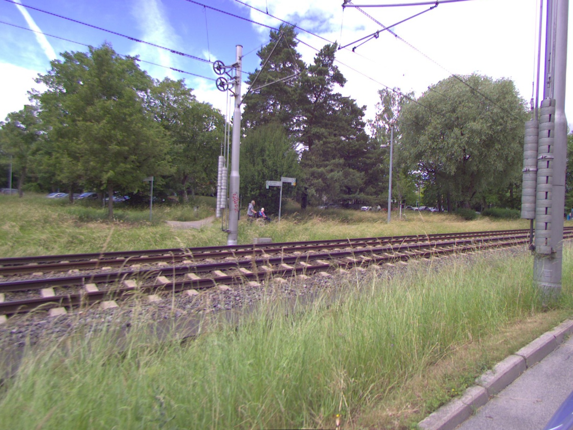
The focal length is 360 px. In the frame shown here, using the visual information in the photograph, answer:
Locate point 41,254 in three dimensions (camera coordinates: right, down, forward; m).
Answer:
(-7.47, 1.16, 11.19)

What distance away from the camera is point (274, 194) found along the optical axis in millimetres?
26374

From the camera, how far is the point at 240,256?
10884 mm

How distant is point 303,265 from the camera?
31.5 ft

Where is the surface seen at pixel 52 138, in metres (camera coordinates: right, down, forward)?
(-12.00, -3.79, 18.73)

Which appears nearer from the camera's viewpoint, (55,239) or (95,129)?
(55,239)

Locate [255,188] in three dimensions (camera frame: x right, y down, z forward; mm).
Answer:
(-2232, -1854, 25807)

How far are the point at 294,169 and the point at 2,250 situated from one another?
1785 centimetres

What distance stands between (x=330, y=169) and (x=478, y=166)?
862 inches

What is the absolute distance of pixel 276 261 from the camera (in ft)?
31.6

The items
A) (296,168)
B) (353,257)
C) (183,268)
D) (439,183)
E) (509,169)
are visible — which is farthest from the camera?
(439,183)

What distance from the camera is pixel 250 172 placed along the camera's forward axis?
26.0 meters

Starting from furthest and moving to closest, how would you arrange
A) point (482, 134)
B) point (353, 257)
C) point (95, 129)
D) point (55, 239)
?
point (482, 134), point (95, 129), point (55, 239), point (353, 257)

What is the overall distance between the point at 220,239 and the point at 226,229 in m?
1.30

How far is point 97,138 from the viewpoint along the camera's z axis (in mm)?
18181

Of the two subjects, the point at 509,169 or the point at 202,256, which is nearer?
the point at 202,256

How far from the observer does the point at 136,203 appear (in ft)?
115

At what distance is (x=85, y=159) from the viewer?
1810 cm

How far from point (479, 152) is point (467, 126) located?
118 inches

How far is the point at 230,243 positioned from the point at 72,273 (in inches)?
301

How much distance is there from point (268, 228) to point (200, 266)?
1058 centimetres

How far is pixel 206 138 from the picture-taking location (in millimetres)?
36421

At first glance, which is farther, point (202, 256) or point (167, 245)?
point (167, 245)
